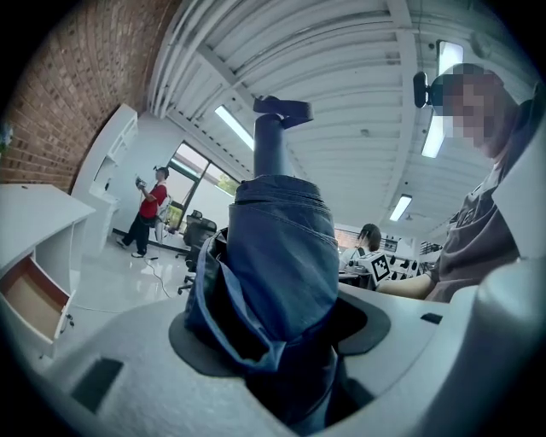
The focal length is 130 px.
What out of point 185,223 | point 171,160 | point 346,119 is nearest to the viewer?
point 346,119

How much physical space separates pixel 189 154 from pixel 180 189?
97.1 centimetres

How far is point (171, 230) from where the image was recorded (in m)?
2.608

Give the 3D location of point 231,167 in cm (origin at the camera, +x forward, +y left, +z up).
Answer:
(355.4, 132.7, 152.4)

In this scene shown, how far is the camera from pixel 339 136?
1.730 m

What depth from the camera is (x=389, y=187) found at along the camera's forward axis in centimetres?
210.4

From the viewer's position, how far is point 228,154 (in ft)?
10.825

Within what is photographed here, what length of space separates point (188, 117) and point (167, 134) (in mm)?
617

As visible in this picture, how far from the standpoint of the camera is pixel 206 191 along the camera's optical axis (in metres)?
3.405

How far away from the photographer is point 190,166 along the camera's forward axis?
9.673 feet

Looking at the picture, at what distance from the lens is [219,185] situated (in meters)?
3.682

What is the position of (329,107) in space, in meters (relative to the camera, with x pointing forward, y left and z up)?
(1.342, -0.710, 1.493)

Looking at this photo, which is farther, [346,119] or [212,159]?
[212,159]

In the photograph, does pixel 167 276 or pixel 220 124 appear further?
pixel 220 124

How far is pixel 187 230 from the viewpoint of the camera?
2.608 metres

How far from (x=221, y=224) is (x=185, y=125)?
289.1 cm

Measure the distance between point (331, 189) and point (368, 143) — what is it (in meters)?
1.700
